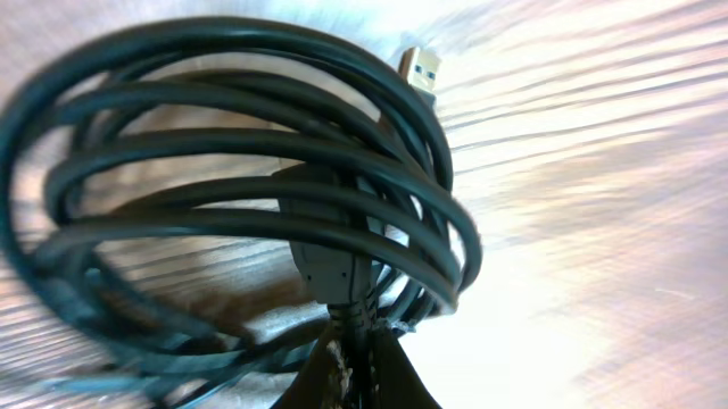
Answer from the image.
Compare the spot at 93,285 with the spot at 436,344: which one is closer to the camera?
Answer:
The spot at 93,285
Compare the spot at 645,108 with the spot at 101,55: which one is closer to the camera?
Answer:
The spot at 101,55
Compare the spot at 396,101 with the spot at 612,334: which one is closer to the camera?
Answer:
The spot at 396,101
What is the Euclidean distance between the spot at 396,101 and the spot at 645,108?
Answer:
10 centimetres
How far away does the spot at 100,138 sit from the point where this was shot?
Answer:
10 centimetres
What's the 3D distance the spot at 612,334 to the spot at 101,55?
Answer:
22 centimetres
